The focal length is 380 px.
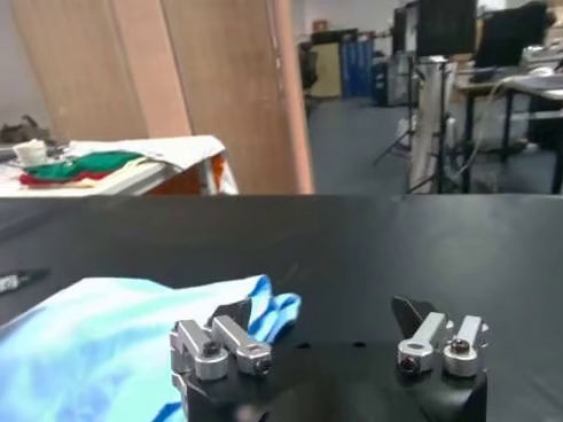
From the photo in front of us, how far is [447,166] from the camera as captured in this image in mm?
2268

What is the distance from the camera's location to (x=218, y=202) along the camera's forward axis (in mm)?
705

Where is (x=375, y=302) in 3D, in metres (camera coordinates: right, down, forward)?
(0.096, 0.093, 0.379)

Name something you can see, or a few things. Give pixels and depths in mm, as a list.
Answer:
- shirt [86, 345]: 344 mm

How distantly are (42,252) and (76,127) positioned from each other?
1926mm

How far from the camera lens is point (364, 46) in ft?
18.945

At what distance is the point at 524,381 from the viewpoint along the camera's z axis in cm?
26.6

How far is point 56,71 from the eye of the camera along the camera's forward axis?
2152 mm

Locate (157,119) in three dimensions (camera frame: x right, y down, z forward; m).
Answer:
(-0.696, -0.514, 2.185)

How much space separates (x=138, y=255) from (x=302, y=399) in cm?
47.3

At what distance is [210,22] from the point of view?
1.817 metres

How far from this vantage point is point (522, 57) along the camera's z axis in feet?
8.712

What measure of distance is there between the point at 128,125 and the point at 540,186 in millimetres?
2701

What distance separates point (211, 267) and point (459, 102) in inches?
83.62

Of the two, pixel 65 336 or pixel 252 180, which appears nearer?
pixel 65 336

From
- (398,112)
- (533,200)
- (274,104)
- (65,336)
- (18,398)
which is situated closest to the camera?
(18,398)

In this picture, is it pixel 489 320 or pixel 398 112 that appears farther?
pixel 398 112

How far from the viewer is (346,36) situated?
576.6 cm
